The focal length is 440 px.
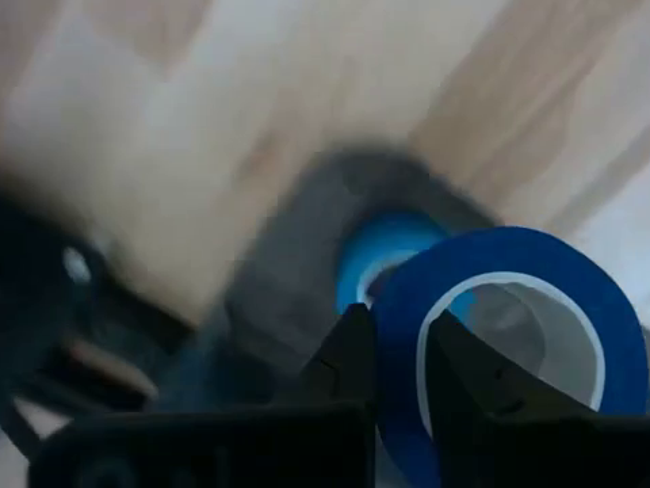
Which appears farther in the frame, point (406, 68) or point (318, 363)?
point (406, 68)

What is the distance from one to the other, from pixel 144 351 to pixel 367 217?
0.127 metres

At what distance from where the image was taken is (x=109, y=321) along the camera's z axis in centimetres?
21.6

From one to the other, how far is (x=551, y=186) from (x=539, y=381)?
0.166 meters

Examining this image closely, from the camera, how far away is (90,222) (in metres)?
0.212

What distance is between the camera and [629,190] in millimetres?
204

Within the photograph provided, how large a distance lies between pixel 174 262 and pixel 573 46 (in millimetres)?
207

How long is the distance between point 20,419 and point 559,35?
314mm

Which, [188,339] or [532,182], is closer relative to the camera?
[532,182]

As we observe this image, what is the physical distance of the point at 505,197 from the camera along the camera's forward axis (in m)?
0.206

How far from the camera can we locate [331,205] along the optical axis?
0.684ft

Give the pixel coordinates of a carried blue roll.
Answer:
(513, 332)

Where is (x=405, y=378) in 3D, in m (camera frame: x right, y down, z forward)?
(0.017, 0.027, 0.088)

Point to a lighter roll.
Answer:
[385, 265]

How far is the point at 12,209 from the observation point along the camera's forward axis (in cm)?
19.3

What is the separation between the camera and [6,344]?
205mm

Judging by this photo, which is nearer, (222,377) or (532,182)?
(532,182)

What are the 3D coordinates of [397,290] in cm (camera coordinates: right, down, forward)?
(1.6, 1.0, 9.5)

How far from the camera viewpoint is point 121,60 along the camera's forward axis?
7.21 inches
